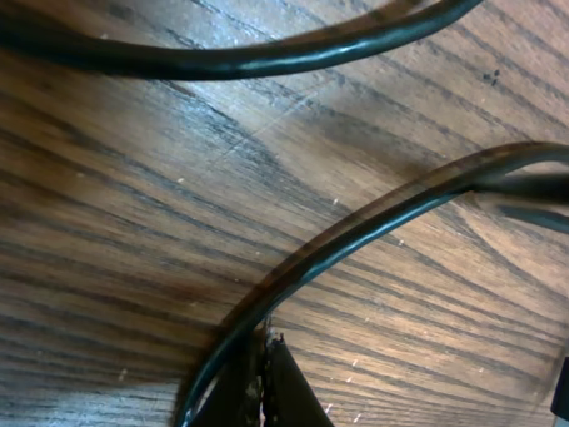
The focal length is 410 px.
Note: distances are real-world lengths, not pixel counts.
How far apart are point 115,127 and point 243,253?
0.117 feet

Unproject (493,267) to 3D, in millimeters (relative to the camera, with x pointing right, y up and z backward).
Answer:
(62, -16, -123)

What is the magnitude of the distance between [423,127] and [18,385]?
0.330ft

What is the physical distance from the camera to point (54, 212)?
6.8 cm

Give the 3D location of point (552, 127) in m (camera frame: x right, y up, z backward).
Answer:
(0.072, 0.023, -0.113)

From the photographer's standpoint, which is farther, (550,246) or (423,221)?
(550,246)

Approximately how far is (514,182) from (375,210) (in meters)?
0.034

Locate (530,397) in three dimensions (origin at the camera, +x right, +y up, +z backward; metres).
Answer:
(0.095, -0.071, -0.159)

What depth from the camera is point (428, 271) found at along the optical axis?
11.1 cm

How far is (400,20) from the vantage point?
8.3cm

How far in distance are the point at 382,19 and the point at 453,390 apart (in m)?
0.117

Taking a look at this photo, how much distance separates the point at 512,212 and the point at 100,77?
0.109m

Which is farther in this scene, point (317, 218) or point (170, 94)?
point (317, 218)

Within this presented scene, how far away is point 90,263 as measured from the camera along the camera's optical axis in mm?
73

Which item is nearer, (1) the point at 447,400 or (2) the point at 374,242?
(2) the point at 374,242

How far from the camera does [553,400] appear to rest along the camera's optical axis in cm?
15.9

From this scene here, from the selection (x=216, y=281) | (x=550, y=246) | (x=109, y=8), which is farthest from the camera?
(x=550, y=246)

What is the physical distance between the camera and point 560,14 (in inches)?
3.96

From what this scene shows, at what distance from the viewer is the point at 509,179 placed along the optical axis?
101 millimetres

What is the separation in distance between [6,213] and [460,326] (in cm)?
12.2

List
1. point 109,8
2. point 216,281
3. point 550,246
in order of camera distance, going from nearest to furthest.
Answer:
1. point 109,8
2. point 216,281
3. point 550,246

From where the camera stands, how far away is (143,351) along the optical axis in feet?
0.274

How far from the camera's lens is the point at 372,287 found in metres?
0.105
